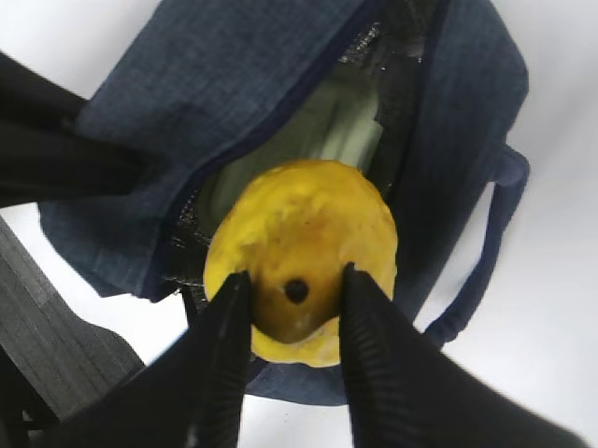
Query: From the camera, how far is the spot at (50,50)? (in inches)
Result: 17.6 in
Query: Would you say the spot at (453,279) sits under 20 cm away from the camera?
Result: No
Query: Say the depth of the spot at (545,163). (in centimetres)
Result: 32.2 cm
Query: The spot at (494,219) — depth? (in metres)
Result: 0.308 m
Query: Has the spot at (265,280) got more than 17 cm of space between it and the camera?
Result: No
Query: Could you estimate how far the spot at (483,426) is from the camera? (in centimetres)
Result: 6.0 cm
